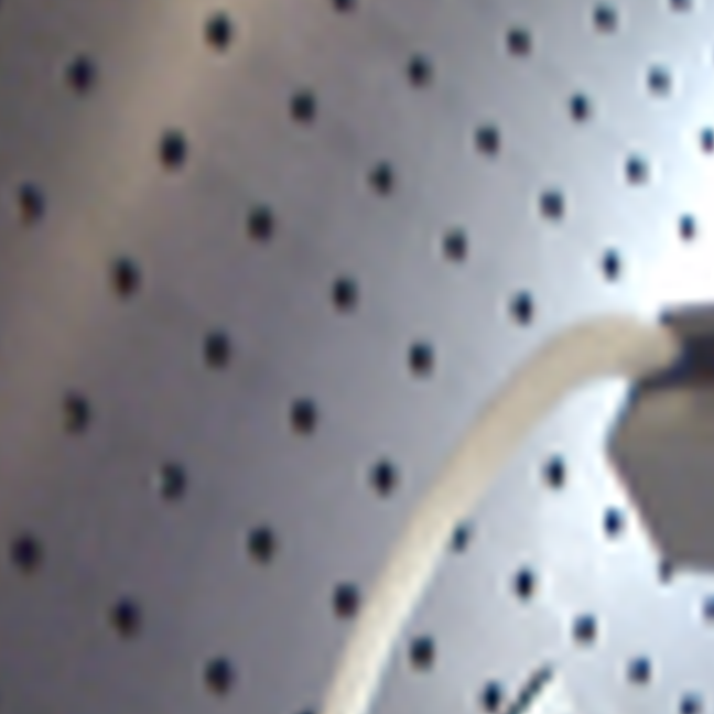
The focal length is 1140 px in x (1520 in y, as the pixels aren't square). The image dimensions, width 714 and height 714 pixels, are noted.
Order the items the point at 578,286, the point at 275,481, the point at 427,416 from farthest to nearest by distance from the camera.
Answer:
the point at 578,286
the point at 427,416
the point at 275,481

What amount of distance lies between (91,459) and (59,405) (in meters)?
0.011

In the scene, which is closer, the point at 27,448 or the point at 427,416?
the point at 27,448

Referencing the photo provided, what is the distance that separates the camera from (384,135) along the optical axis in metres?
0.280

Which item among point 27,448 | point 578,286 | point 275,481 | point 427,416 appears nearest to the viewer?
point 27,448

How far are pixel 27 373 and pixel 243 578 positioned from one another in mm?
61

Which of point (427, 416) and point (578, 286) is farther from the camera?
point (578, 286)

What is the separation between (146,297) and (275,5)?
62mm

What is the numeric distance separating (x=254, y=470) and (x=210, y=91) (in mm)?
66

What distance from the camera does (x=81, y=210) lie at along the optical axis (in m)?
0.239

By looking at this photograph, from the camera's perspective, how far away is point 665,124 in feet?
1.094

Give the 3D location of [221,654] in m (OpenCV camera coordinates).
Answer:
(-0.031, 0.050, 0.252)

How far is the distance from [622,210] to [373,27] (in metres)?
0.089

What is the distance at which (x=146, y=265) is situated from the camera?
24.6 cm

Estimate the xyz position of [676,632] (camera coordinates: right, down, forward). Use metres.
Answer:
(0.095, 0.062, 0.327)

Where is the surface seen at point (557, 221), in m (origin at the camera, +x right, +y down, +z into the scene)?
(0.055, -0.028, 0.309)

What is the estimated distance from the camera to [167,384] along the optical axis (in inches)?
9.74

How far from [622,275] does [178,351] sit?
0.137m

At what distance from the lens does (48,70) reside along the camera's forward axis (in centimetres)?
23.6

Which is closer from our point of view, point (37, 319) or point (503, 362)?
point (37, 319)

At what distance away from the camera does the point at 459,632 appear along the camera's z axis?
0.285 m

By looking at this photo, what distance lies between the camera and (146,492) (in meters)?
0.243

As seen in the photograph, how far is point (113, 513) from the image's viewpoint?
0.786 ft
